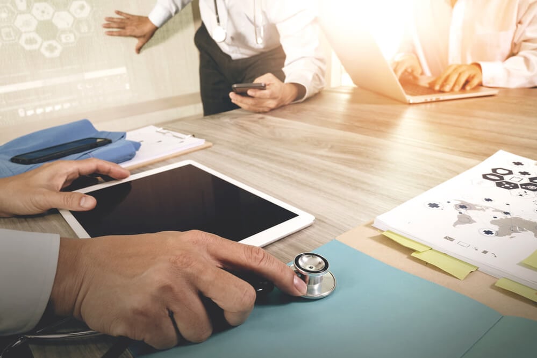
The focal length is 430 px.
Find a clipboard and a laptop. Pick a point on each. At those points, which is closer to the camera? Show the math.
Clipboard: at (160, 145), depth ≈ 67.6 cm
Laptop: at (381, 69), depth ≈ 83.0 cm
Comparison: 67.6 < 83.0
Closer: clipboard
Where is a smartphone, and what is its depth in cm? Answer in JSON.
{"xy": [59, 150], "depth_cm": 61.8}
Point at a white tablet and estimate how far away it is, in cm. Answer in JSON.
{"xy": [186, 207], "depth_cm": 49.1}
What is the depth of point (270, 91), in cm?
84.1
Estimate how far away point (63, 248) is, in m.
0.381
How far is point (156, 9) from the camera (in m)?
1.212
